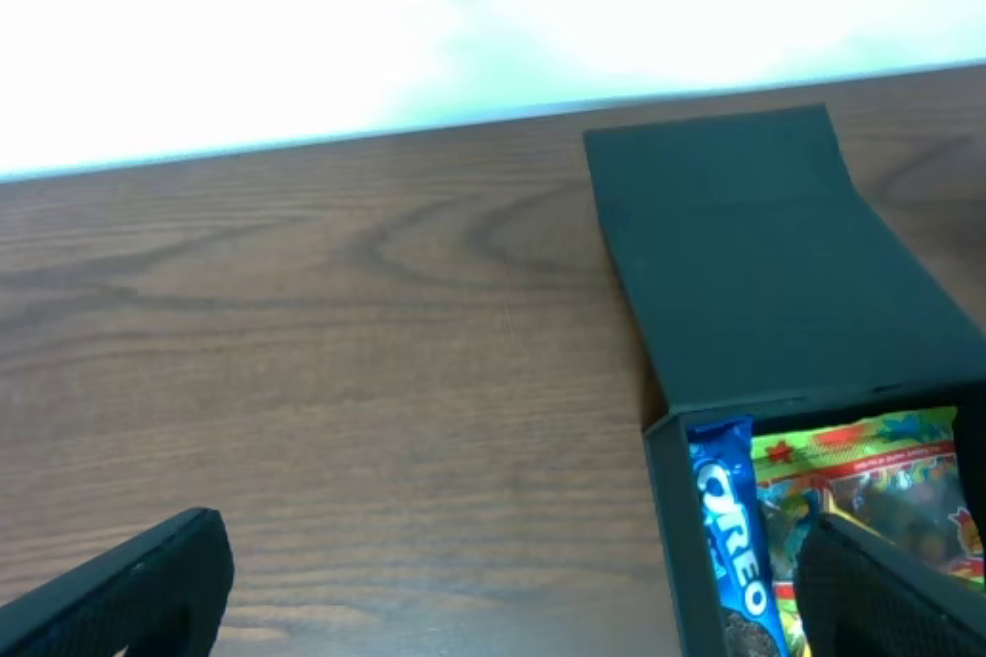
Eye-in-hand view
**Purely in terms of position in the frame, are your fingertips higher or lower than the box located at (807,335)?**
lower

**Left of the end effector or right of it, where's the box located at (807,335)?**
right

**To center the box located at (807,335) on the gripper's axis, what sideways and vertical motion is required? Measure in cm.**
right 18.2 centimeters, down 9.9 centimeters

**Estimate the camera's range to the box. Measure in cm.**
about 37.7 centimeters

